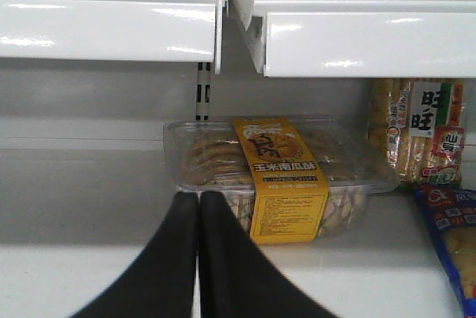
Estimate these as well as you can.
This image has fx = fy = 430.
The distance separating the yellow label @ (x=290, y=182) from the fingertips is 0.316 m.
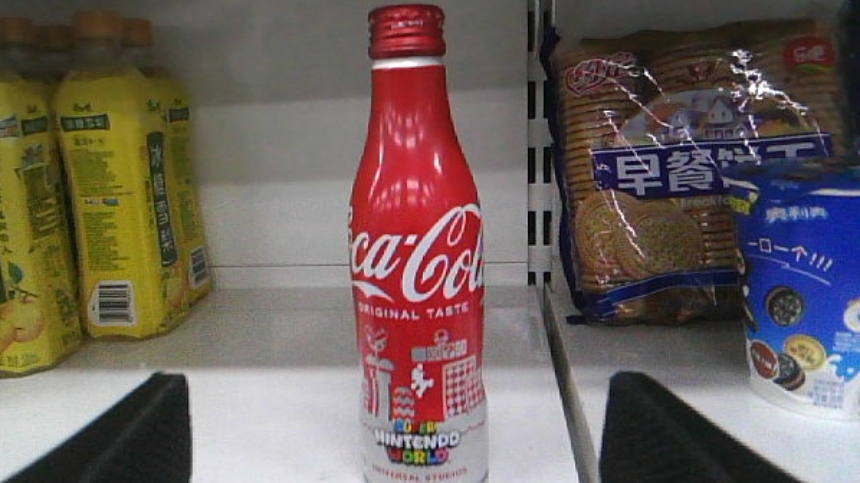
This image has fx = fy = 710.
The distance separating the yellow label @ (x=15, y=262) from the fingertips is 0.372 m.
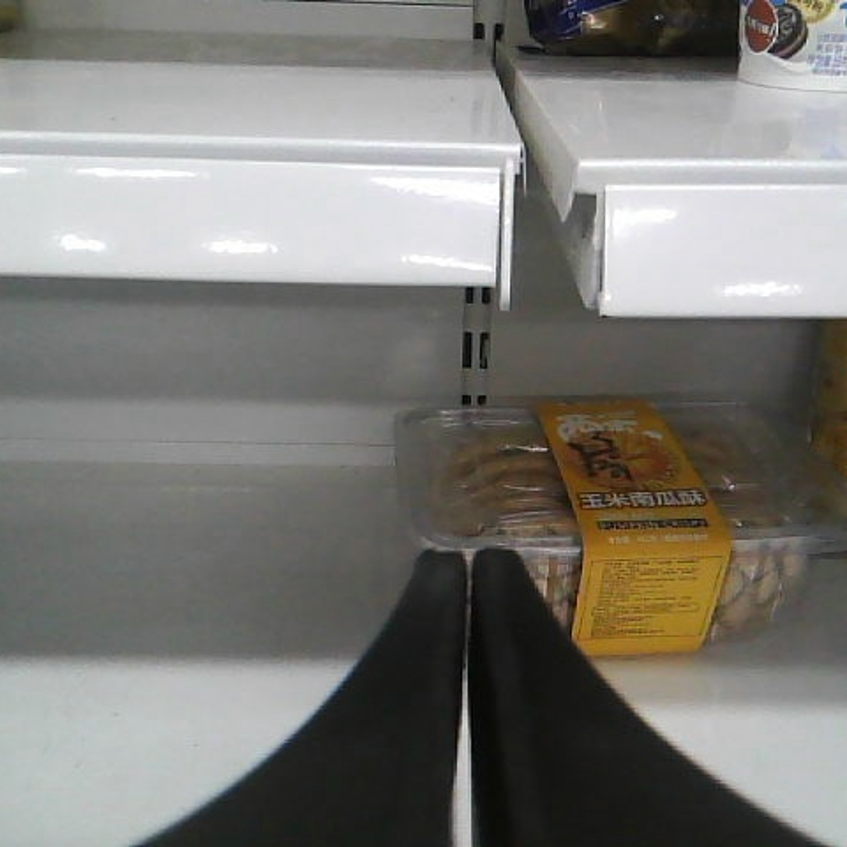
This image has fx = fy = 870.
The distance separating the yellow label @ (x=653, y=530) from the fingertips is 0.316 m.
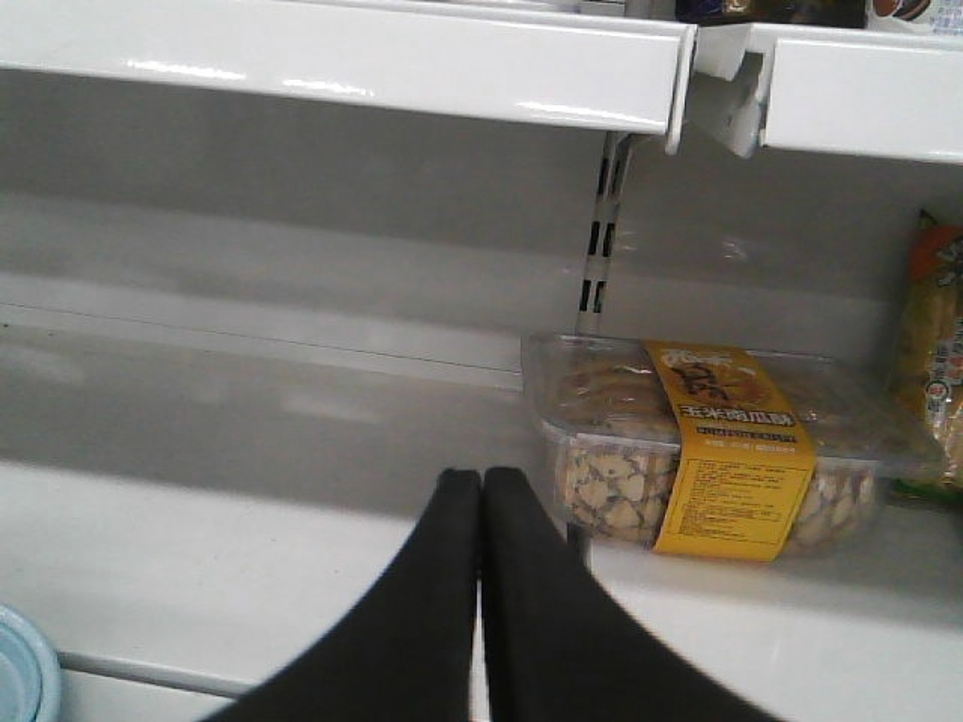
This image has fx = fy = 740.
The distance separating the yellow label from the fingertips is 0.323 m.
